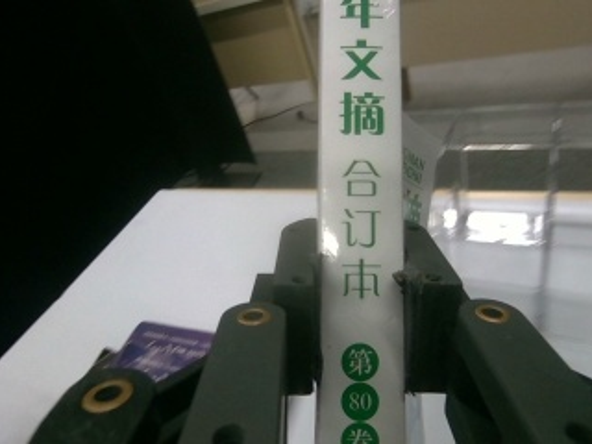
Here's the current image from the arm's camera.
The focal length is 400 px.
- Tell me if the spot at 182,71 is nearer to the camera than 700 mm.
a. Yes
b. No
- b
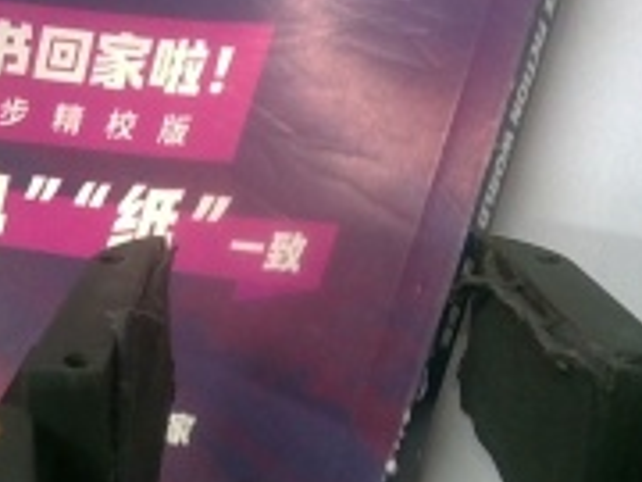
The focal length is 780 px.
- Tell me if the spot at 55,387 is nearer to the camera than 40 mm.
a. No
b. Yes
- a
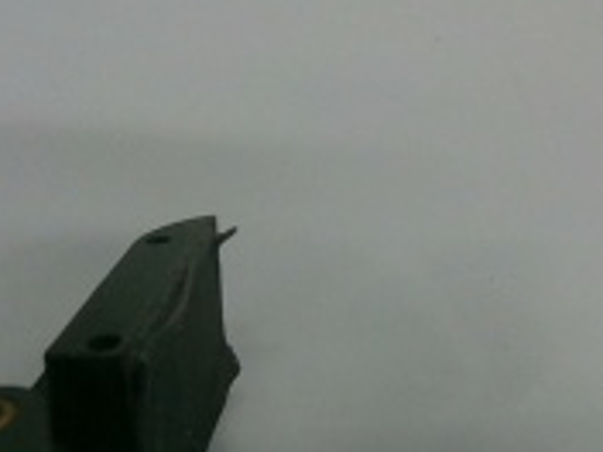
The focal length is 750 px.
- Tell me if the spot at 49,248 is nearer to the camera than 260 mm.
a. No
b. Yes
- b
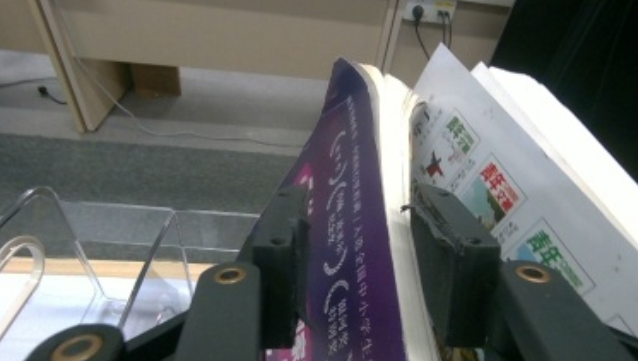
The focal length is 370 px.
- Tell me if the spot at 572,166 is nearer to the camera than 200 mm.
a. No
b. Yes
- b
